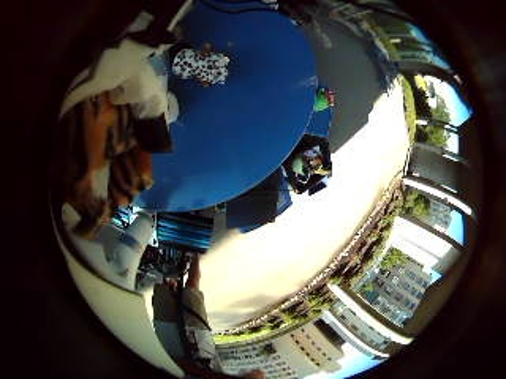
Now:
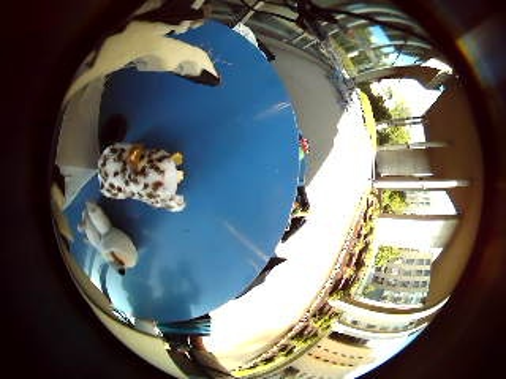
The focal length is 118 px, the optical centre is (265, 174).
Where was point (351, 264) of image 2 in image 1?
[360, 253]
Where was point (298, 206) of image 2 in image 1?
[319, 162]
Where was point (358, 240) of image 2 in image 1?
[373, 231]
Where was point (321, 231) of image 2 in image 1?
[339, 205]
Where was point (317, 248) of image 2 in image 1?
[331, 222]
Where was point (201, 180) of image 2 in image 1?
[238, 79]
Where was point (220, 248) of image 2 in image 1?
[241, 130]
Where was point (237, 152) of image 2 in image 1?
[265, 69]
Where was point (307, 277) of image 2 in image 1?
[315, 249]
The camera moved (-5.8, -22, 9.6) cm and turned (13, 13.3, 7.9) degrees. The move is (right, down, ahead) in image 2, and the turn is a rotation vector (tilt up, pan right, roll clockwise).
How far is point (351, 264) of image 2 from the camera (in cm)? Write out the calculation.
Same point in image 1: (360, 253)
Lens distortion: too large to triangulate
Estimated depth ≈ 329.0 cm
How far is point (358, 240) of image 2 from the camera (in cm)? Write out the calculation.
Same point in image 1: (373, 231)
Lens distortion: too large to triangulate
Estimated depth ≈ 383.0 cm
